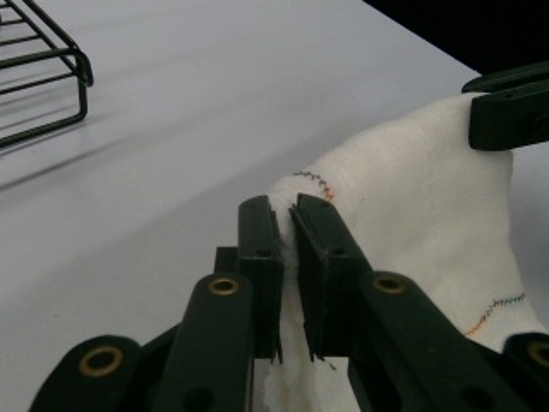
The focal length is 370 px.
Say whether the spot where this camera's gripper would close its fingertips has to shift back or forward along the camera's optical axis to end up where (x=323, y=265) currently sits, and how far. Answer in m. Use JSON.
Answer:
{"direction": "back", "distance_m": 0.040}

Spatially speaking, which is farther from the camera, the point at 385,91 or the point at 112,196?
the point at 385,91

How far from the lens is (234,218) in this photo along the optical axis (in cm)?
19.9

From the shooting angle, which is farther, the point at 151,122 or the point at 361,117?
the point at 361,117

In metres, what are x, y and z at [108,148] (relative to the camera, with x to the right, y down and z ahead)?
(-0.094, -0.032, 0.203)

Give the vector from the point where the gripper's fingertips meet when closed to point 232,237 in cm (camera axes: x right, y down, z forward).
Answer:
(-2.2, 0.9, 7.7)

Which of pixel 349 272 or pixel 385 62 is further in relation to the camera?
pixel 385 62

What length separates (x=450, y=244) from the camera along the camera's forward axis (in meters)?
0.168

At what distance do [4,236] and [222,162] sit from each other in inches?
4.63

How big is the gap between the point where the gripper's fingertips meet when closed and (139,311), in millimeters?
79

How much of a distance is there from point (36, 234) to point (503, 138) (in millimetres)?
205

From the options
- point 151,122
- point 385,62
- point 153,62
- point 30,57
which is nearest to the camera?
point 30,57

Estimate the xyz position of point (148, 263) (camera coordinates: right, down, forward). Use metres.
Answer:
(-0.059, 0.027, 0.168)

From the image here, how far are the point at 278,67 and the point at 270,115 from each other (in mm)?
67

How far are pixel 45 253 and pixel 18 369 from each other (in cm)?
4.9

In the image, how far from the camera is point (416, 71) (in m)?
0.375

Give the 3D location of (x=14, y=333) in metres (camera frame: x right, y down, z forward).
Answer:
(-0.099, 0.049, 0.134)

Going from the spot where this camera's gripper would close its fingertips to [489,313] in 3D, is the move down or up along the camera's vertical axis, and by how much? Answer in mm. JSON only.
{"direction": "down", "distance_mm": 45}

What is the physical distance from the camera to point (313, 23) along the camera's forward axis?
0.381 m

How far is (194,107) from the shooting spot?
246 millimetres

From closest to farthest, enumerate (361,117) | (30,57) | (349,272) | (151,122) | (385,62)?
(349,272) < (30,57) < (151,122) < (361,117) < (385,62)

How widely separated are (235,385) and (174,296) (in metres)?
0.123

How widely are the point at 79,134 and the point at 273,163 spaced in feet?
0.377

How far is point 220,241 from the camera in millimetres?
187

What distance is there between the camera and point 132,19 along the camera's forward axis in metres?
0.292

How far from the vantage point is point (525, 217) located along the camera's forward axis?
0.274 m

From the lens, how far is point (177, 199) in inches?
7.68
